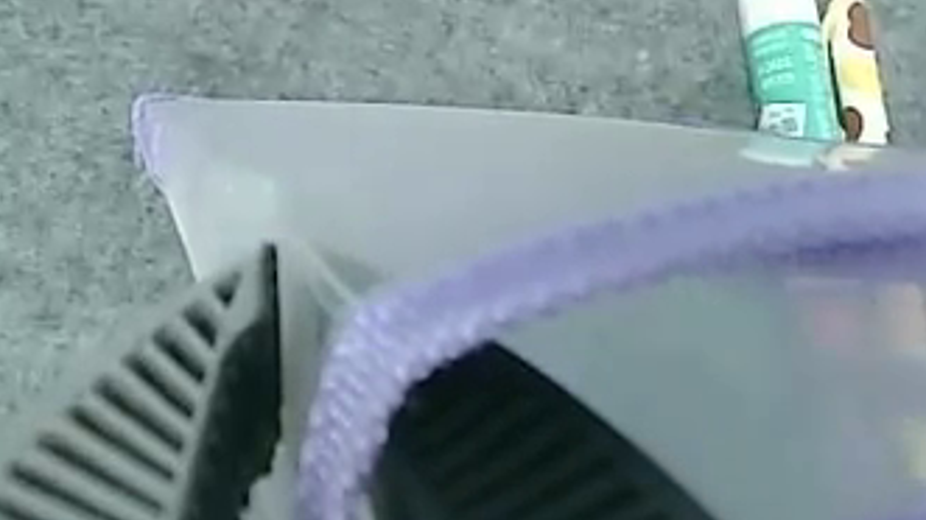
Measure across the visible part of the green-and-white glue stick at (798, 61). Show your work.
Actual span ≈ 2.0 cm
Edges: (748, 71), (827, 56)
Span in the image = √((827 - 748)² + (71 - 56)²) = 80 px
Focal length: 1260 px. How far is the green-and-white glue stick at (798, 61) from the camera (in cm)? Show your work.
Depth = focal length · actual span / span in the image = 1260 · 2.0 / 80 = 31.5 cm
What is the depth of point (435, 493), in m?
0.099
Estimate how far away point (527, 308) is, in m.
0.105
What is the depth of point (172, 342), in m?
0.119
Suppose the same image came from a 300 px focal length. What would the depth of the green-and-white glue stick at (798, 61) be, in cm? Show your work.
Depth = focal length · actual span / span in the image = 300 · 2.0 / 80 = 7.5 cm
